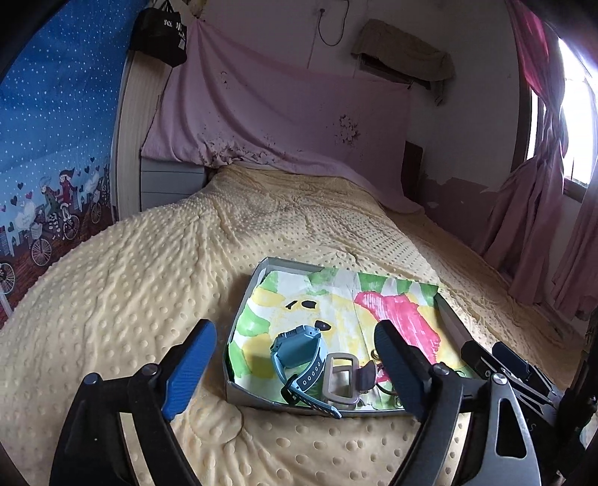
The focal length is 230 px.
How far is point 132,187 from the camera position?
1034 mm

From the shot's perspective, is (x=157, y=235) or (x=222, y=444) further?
(x=157, y=235)

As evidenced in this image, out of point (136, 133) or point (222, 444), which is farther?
point (136, 133)

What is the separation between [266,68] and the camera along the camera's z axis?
124.9cm

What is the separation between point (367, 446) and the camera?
0.139 m

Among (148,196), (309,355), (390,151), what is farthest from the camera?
(390,151)

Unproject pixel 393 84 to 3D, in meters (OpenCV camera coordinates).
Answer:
(0.715, -1.222, 1.350)

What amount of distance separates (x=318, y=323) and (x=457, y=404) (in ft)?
0.849

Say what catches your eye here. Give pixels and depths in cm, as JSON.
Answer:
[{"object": "light-blue watch", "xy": [299, 350], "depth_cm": 20.3}, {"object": "grey-beige rectangular buckle", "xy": [342, 378], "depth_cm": 18.9}]

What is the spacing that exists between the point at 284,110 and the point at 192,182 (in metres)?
0.756

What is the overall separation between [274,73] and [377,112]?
77.4 centimetres

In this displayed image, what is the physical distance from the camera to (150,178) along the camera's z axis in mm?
1089

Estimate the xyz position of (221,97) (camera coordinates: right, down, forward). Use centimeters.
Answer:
(-47.1, -91.5, 117.3)

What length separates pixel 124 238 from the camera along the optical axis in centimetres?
34.3

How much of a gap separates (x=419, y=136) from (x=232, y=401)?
194.6 cm

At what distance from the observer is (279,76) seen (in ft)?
4.203

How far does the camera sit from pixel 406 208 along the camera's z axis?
134.4cm

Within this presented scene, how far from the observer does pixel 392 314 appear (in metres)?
0.350
